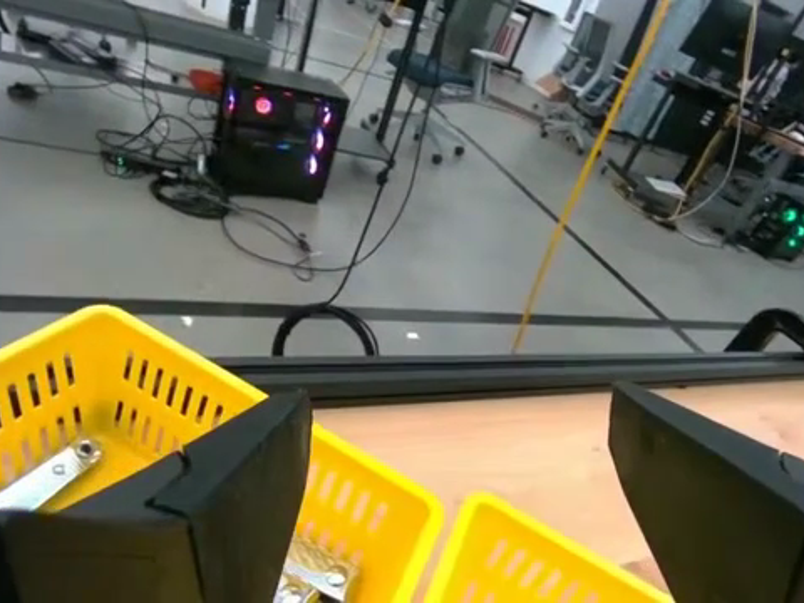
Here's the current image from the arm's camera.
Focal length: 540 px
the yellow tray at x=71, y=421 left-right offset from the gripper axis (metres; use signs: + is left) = 0.143
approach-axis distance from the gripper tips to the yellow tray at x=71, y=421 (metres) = 0.087
